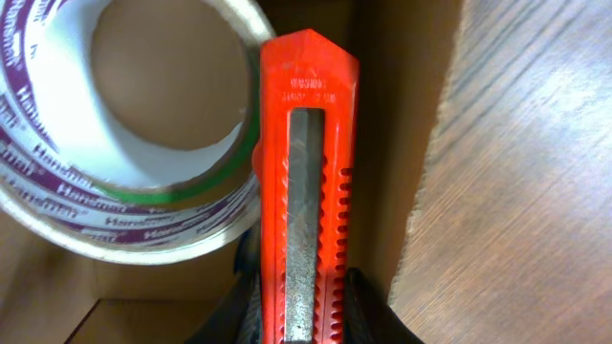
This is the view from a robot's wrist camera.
Would a person facing the camera need to reach to their left to get the pale tape roll at (118, 232)? -> no
If one arm comes in from the left edge of the photo and another from the right, which arm is farther from the pale tape roll at (118, 232), left or right? -> right
